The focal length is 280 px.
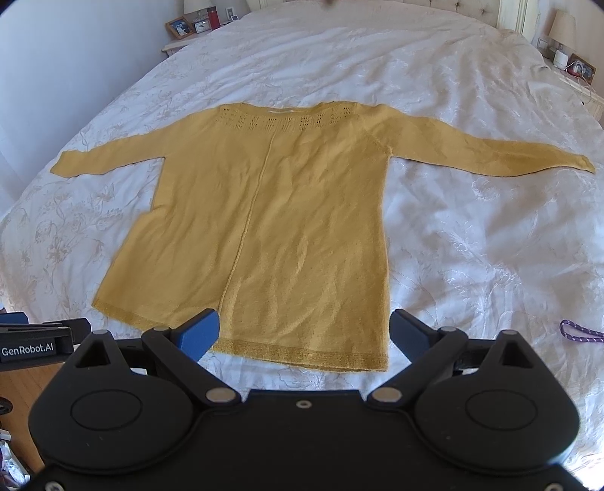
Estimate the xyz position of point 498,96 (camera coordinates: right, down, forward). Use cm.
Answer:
(48.9, -38.8, 50.8)

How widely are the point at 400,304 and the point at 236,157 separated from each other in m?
0.34

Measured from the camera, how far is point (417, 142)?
0.42 m

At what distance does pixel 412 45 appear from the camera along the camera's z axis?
2.289 feet

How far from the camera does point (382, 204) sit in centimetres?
36.2

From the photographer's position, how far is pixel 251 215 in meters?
0.37

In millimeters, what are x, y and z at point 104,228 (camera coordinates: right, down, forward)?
(-345, -34, 389)

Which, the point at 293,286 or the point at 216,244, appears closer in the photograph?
the point at 293,286

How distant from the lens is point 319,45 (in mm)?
709

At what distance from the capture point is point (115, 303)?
31.4cm

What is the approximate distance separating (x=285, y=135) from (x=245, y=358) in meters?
0.36

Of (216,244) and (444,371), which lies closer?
(444,371)

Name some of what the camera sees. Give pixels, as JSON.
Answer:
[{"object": "lamp", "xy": [562, 27]}, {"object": "purple cord", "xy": [580, 334]}]

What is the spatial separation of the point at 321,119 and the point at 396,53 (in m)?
0.47

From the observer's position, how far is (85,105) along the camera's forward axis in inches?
38.91

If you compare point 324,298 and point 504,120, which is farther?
point 504,120

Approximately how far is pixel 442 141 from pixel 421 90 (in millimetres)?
215

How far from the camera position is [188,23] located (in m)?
1.31
